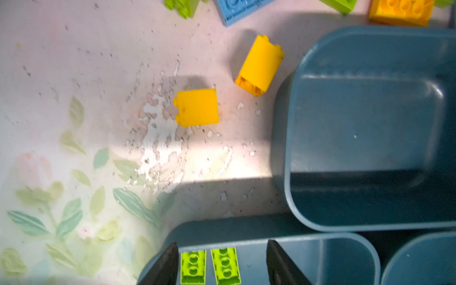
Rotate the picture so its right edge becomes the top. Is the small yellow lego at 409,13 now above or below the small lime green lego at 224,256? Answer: above
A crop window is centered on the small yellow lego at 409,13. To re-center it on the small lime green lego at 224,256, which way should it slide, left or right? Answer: left
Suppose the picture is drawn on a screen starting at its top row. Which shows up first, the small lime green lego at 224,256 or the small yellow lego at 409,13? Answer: the small yellow lego
